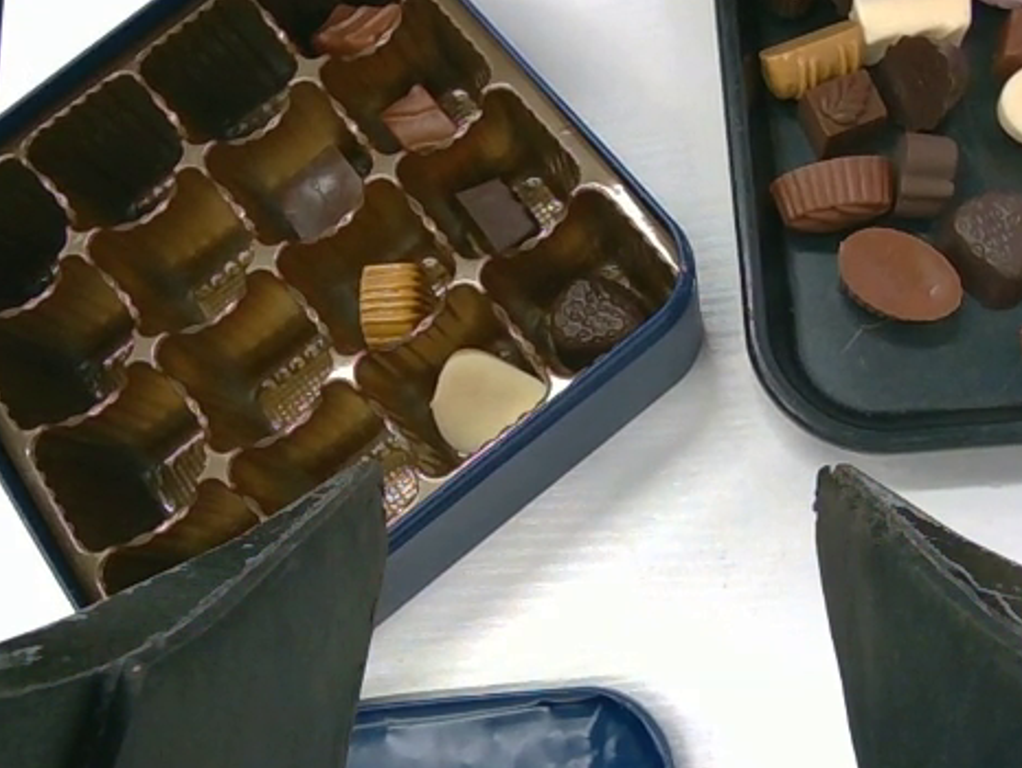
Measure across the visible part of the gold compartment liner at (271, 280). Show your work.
Actual size: about 18.0 cm
Edges: (20, 476), (529, 80)
Size in the image = sqrt((529 - 20)^2 + (476 - 80)^2) = 645 px
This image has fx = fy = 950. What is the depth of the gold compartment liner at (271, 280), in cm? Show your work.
Distance = focal length * actual size / size in the image = 950 * 18.0 / 645 = 26.5 cm
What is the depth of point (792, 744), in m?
0.265
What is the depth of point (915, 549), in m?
0.104
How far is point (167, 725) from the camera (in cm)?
7.5
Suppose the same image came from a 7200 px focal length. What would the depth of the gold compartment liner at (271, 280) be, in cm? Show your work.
Distance = focal length * actual size / size in the image = 7200 * 18.0 / 645 = 200.9 cm
